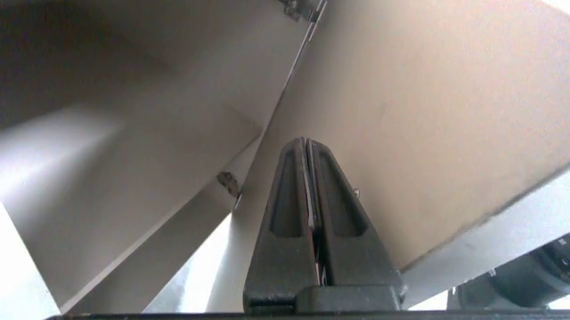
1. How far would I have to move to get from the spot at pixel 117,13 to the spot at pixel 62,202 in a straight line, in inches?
I get 15 in.
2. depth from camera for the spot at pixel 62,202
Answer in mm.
314 mm from the camera.
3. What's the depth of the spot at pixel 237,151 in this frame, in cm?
Maybe 47 cm.
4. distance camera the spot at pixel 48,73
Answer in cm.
Estimated at 43 cm.
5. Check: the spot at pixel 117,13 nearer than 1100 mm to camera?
yes
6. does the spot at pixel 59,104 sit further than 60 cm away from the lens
no
